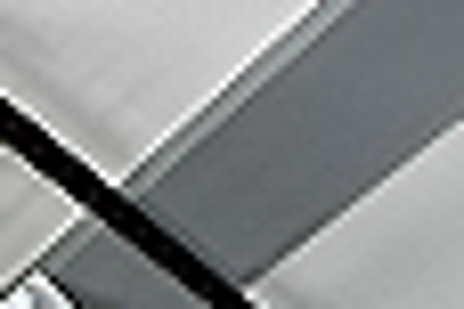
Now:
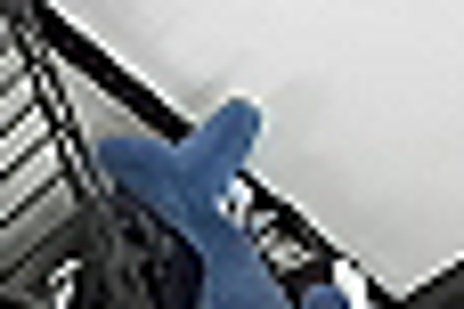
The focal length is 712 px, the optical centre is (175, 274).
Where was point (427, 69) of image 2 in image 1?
out of view
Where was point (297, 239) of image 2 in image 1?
out of view
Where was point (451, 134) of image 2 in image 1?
out of view
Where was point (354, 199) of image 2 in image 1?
out of view
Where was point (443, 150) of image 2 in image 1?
out of view
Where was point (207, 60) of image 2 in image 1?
out of view
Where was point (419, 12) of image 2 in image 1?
out of view
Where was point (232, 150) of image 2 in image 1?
out of view
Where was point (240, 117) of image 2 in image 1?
out of view
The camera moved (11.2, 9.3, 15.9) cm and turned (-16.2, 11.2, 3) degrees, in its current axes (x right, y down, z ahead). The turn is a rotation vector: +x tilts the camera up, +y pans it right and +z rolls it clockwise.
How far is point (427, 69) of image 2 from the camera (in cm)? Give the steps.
In image 1: out of view, so can't triangulate
Estimated depth: about 71.4 cm
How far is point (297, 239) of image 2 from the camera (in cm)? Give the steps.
In image 1: out of view, so can't triangulate
Estimated depth: about 75.8 cm
